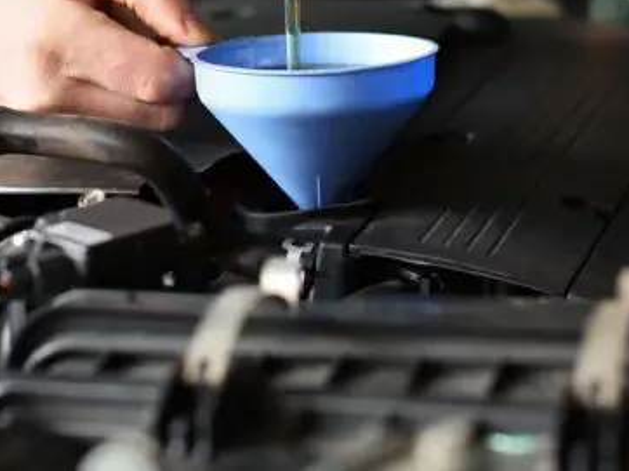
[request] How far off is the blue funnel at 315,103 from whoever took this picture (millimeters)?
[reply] Approximately 1307 mm
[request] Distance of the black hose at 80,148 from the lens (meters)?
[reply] Approximately 1.274 m
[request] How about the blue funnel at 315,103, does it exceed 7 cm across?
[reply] Yes
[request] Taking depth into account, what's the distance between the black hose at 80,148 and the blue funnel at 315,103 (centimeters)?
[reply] Approximately 11.0 cm
